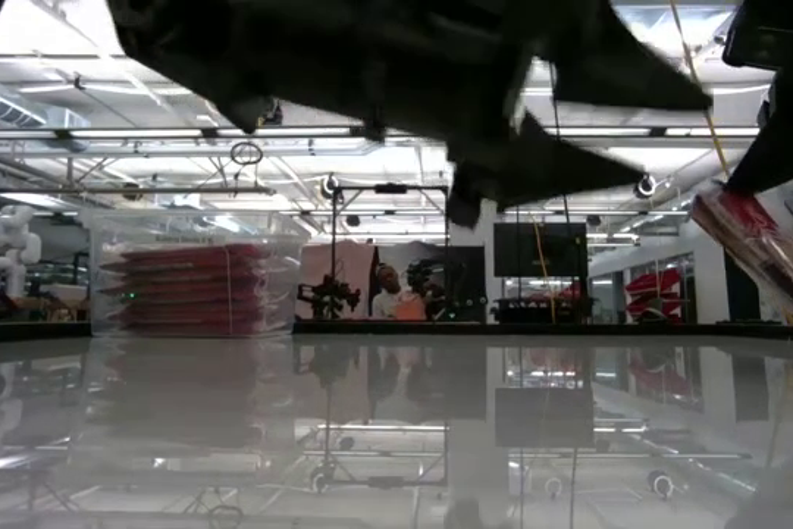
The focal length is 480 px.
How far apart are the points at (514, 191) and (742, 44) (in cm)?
22.2
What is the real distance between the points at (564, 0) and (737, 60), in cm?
28.3
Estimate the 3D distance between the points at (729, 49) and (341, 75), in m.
0.300
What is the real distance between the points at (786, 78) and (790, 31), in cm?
4.2
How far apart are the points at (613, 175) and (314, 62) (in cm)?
16.0
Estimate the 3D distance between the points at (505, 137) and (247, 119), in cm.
13.8
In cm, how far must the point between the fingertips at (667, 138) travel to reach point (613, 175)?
3.2
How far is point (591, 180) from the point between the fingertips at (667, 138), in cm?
4.1
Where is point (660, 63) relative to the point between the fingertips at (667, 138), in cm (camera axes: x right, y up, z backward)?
-2.1, 2.1, 3.6
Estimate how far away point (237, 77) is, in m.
0.217
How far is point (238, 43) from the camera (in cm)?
21.1
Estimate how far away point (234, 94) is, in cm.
21.7
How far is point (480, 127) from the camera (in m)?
0.251
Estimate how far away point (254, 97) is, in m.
0.237
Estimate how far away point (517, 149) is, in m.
0.266
